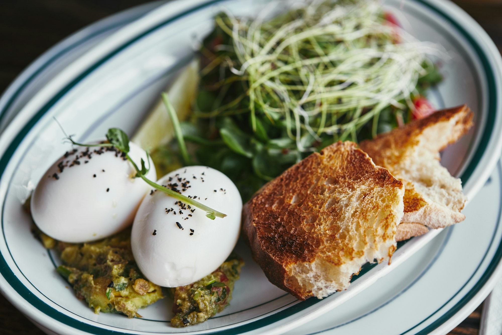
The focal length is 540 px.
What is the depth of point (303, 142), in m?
0.28
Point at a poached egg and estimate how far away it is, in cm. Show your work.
Position in the image: (89, 194)
Opposite edges: (34, 221), (152, 162)
Size in the image = sqrt((152 - 34)^2 + (221 - 162)^2) = 132 px
Physical size: about 5.7 cm
Distance = focal length * physical size / size in the image = 540 * 5.7 / 132 = 23.3 cm
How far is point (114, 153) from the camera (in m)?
0.24
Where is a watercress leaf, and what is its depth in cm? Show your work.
Position in the image: (236, 142)
Opposite edges: (220, 129), (252, 155)
Size in the image = sqrt((252 - 220)^2 + (155 - 129)^2) = 41 px
Physical size: about 2.1 cm
Distance = focal length * physical size / size in the image = 540 * 2.1 / 41 = 27.7 cm
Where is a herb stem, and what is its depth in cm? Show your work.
Position in the image: (175, 193)
Opposite edges: (125, 156), (224, 217)
Size in the image = sqrt((224 - 125)^2 + (217 - 156)^2) = 116 px
Physical size: about 4.6 cm
Distance = focal length * physical size / size in the image = 540 * 4.6 / 116 = 21.4 cm
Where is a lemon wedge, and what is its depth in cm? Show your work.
Position in the image: (160, 114)
Opposite edges: (143, 148), (198, 61)
Size in the image = sqrt((198 - 143)^2 + (148 - 61)^2) = 103 px
Physical size: about 5.8 cm
Distance = focal length * physical size / size in the image = 540 * 5.8 / 103 = 30.4 cm
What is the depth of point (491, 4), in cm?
38.8
